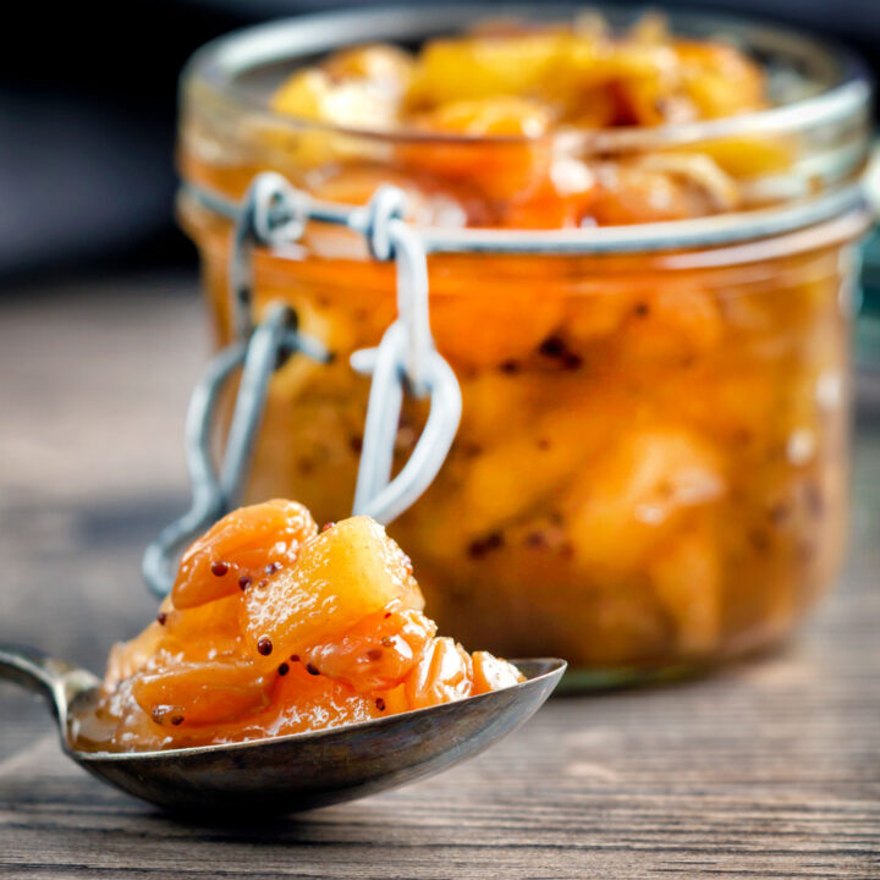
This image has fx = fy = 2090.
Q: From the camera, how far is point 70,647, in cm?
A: 26.0 cm
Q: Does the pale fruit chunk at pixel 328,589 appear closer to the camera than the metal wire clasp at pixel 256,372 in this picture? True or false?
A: True
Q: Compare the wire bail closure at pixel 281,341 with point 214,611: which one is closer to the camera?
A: Point 214,611
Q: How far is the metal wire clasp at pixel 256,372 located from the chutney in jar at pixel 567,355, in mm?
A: 36 mm
